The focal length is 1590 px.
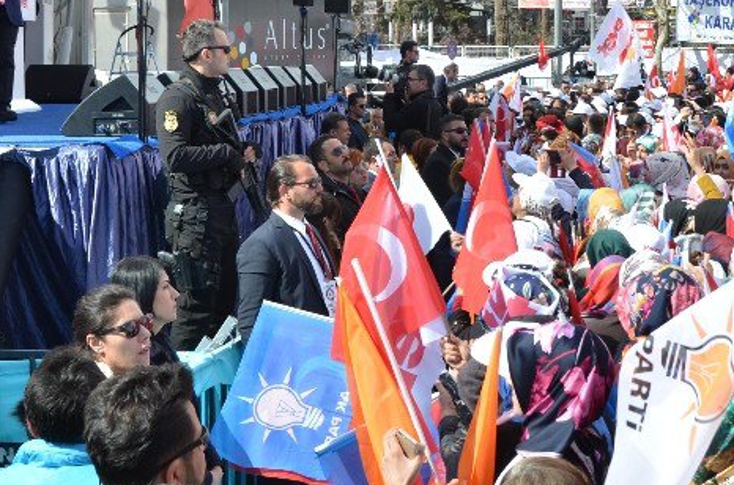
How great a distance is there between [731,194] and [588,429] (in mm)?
6505

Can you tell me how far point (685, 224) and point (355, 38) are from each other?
23.8m

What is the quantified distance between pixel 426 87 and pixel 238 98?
367 cm

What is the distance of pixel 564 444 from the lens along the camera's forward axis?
15.2 ft

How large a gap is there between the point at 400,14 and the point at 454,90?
5011cm

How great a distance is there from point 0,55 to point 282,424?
6.63m

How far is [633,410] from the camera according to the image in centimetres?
421

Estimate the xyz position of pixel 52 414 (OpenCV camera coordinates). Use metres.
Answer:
(-0.81, 0.45, 4.26)

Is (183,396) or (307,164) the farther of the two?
(307,164)

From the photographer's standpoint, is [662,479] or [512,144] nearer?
[662,479]

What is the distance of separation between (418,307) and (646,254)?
96 centimetres

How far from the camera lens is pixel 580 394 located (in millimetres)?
4712

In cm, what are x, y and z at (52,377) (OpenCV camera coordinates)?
(-82, 35, 428)

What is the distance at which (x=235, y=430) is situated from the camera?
5.94 m

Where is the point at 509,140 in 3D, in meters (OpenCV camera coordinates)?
(1.50, -1.07, 16.73)

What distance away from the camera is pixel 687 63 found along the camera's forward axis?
109 ft

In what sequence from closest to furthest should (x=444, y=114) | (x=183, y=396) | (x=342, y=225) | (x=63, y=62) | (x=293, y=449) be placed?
1. (x=183, y=396)
2. (x=293, y=449)
3. (x=342, y=225)
4. (x=444, y=114)
5. (x=63, y=62)

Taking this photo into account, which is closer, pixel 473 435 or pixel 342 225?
pixel 473 435

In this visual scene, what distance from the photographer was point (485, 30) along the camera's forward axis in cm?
7543

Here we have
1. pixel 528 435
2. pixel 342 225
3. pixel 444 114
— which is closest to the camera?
pixel 528 435

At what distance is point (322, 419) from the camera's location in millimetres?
5895

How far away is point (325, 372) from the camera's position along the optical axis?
5.89 metres

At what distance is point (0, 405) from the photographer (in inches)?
230
